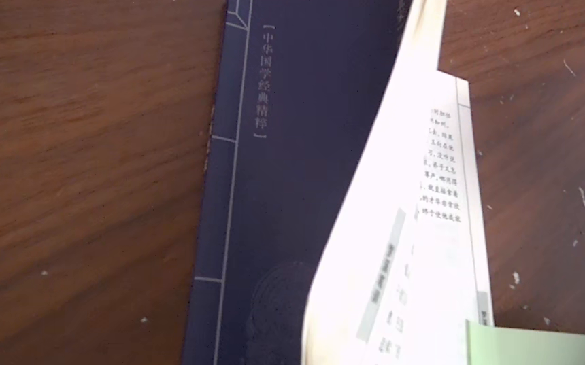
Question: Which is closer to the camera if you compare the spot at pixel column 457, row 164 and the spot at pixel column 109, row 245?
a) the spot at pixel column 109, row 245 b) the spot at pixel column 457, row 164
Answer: a) the spot at pixel column 109, row 245

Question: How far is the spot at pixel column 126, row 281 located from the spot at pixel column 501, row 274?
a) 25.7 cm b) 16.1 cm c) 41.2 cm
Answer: b) 16.1 cm

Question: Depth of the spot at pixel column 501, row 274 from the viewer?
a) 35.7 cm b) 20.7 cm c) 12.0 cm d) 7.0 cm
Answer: b) 20.7 cm

